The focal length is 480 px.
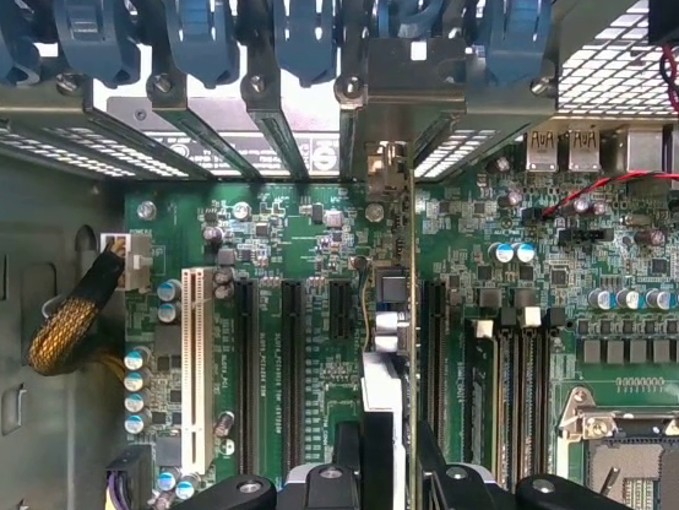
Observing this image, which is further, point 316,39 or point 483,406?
point 483,406

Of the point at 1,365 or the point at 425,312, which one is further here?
the point at 425,312

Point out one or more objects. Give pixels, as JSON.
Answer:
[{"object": "braided cable", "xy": [72, 324]}, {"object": "gpu", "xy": [390, 291]}]

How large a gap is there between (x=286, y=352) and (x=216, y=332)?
32 mm

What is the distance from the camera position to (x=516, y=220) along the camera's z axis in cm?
21.4

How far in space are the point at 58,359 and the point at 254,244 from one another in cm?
9.0

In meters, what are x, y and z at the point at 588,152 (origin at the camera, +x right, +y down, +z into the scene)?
(0.104, -0.043, 0.198)

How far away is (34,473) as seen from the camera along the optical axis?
0.164m

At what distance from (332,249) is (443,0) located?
13.1 cm

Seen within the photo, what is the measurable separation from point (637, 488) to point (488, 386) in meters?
0.084

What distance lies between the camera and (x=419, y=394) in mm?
213

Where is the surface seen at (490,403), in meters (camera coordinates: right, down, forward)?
(0.067, 0.066, 0.212)

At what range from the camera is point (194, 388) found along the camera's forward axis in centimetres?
20.2

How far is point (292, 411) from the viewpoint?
0.214 metres

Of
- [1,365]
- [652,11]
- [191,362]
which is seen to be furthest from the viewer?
[191,362]

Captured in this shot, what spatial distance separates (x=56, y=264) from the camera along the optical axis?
0.176 metres

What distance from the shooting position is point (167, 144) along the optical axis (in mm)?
147

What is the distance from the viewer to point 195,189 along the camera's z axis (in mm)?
213
